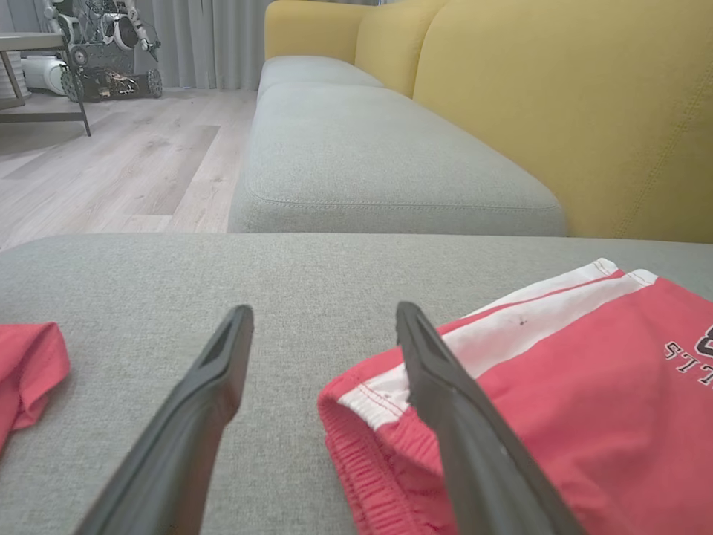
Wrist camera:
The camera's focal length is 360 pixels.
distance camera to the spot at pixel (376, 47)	6.4 feet
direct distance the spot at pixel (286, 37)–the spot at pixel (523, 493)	9.5 feet
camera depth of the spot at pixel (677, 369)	0.7 feet
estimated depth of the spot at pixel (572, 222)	2.3 feet
